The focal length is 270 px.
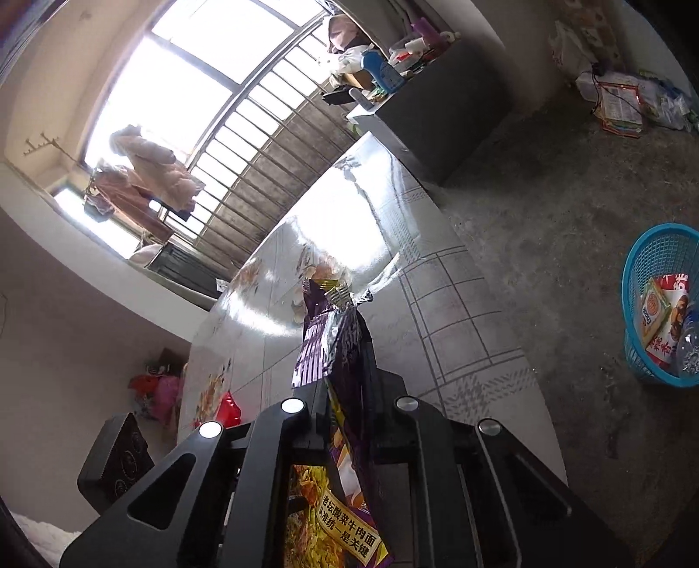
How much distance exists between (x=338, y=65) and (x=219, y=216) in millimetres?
1783

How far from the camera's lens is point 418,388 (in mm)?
147

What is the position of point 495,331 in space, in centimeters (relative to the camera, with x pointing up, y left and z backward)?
(-2.4, -8.4, -13.4)

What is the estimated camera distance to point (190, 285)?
1620 mm

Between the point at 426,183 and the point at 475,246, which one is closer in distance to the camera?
the point at 475,246

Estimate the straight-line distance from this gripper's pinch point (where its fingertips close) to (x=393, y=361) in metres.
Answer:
0.053

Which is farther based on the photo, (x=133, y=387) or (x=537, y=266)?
(x=133, y=387)

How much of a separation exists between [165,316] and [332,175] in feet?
4.373

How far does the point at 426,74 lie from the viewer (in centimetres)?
71.7

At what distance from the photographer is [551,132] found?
0.655m

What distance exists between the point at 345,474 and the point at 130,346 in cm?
166.2

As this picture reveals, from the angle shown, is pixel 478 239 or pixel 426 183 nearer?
pixel 478 239

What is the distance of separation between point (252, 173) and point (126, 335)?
5.529 ft

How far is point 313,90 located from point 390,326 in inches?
90.54

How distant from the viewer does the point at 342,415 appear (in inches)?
3.37

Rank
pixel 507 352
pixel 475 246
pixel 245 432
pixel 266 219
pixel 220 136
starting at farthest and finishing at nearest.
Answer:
pixel 266 219
pixel 220 136
pixel 475 246
pixel 507 352
pixel 245 432

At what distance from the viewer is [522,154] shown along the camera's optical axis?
73.5cm

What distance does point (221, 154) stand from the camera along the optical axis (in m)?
1.943

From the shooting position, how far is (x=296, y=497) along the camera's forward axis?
137 millimetres

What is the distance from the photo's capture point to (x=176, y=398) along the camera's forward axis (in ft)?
3.779

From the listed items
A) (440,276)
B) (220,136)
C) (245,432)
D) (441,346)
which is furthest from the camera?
(220,136)

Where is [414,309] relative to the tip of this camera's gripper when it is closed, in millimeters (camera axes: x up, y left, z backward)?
(23, -45, -52)

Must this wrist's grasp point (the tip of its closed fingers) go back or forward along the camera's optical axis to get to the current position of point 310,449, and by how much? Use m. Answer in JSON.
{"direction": "back", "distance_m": 0.061}

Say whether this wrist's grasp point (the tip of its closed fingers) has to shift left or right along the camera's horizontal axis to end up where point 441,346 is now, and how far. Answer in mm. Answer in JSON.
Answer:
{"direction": "right", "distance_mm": 55}

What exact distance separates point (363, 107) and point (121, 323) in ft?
5.266

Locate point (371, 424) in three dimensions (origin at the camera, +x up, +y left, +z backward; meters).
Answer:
(-0.042, -0.008, -0.075)

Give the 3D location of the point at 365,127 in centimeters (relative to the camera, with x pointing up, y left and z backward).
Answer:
(70.2, -7.8, -101.7)
